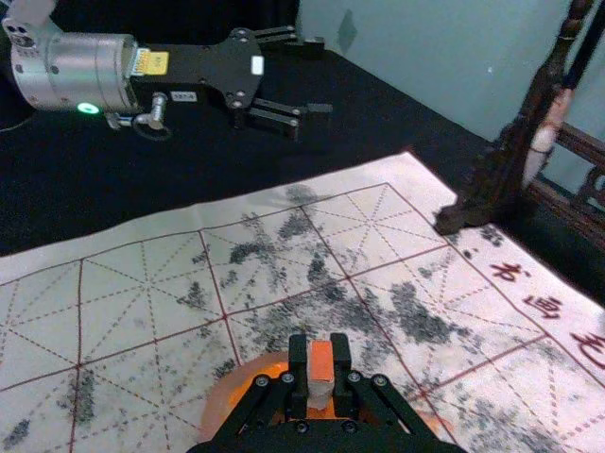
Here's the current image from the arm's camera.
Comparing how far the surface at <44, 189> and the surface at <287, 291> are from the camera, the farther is the surface at <44, 189>.
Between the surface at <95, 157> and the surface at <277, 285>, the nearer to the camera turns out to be the surface at <277, 285>.
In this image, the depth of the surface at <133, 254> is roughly 12.3 in.
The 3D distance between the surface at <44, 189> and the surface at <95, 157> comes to 2.7 in.
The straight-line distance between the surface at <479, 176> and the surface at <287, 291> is 7.0 in.
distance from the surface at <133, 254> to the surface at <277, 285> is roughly 5.0 in
